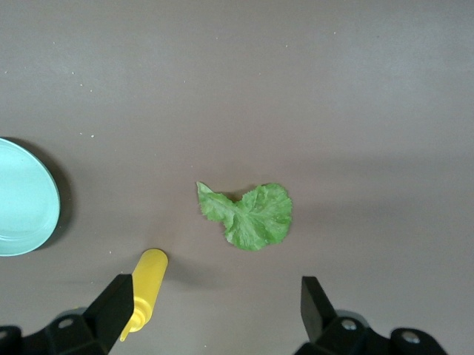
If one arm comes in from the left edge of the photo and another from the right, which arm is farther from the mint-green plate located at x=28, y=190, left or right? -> right
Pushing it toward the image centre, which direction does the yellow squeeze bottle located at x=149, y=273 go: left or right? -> right
